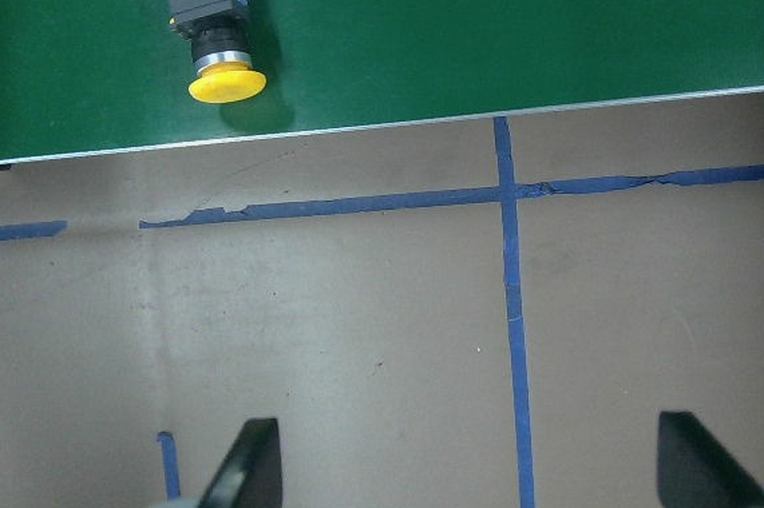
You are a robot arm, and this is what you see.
- In order to align with the yellow-capped button, should the arm translate left or right? Return JSON.
- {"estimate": "left"}
- How far must you still advance to be level with the yellow-capped button? (Unit: centimetres) A rough figure will do. Return JSON.
- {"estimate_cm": 16}
